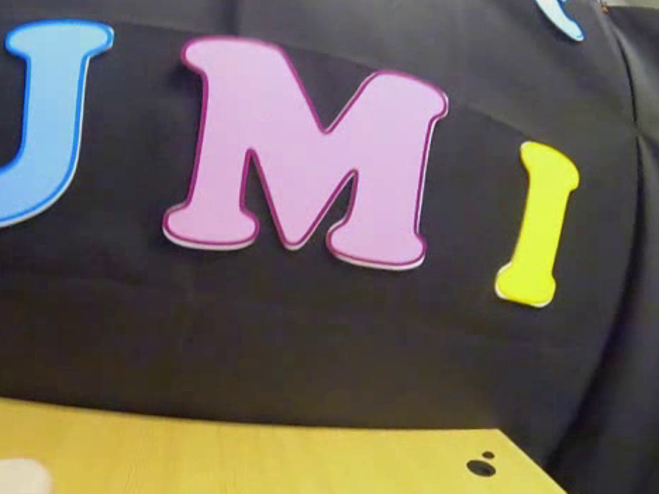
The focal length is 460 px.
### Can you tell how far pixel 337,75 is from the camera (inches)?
21.9 in

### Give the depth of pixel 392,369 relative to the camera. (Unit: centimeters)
69.0 cm

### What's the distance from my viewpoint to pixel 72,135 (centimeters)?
44.7 cm

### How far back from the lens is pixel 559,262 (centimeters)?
77.2 cm

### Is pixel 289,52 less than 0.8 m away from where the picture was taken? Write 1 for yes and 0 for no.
1

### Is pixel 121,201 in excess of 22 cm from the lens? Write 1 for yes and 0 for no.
1

